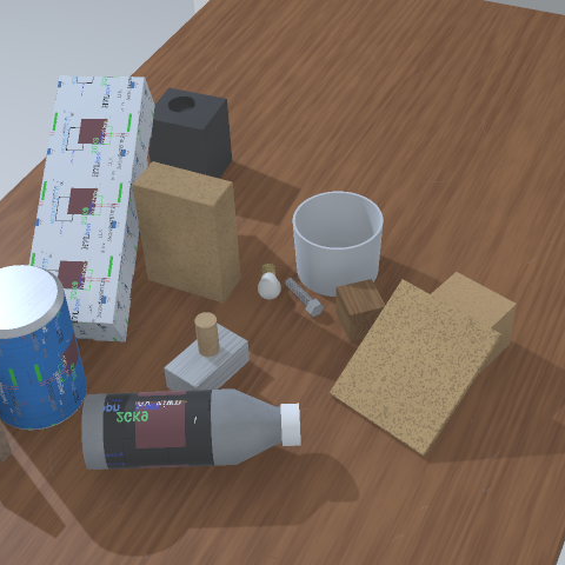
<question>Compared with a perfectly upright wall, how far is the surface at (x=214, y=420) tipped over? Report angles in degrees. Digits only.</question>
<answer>61</answer>
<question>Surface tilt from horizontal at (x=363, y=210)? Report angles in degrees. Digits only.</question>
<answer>88</answer>
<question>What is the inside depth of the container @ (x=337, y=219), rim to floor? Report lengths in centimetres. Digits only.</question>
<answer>5.3</answer>
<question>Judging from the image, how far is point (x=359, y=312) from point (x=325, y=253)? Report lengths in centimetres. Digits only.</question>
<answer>5.8</answer>
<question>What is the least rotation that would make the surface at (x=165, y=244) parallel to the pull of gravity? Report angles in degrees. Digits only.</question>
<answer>0</answer>
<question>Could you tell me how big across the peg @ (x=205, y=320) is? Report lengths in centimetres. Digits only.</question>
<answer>1.7</answer>
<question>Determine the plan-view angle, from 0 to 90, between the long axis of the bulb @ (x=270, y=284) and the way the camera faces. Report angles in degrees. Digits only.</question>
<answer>1</answer>
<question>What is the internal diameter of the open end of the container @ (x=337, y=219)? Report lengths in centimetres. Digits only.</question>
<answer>7.0</answer>
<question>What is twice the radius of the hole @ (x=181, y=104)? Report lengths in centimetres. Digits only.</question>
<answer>2.6</answer>
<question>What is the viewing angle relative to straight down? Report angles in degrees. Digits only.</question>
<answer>46</answer>
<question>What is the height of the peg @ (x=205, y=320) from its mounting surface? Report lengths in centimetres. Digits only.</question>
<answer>3.2</answer>
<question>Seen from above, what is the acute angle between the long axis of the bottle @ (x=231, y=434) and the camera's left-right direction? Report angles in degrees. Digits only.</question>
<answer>2</answer>
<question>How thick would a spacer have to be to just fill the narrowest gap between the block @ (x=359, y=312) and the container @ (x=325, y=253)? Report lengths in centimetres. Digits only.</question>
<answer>1.5</answer>
